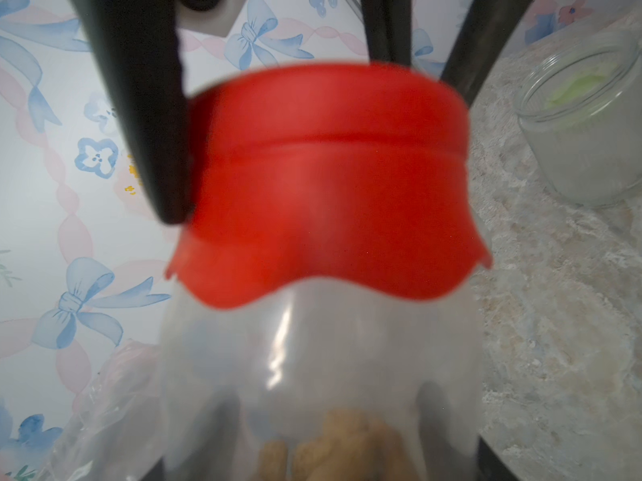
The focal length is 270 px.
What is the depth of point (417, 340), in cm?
6.0
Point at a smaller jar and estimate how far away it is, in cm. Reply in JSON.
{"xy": [584, 104], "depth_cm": 20.2}
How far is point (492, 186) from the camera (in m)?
0.382
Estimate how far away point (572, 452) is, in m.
0.204
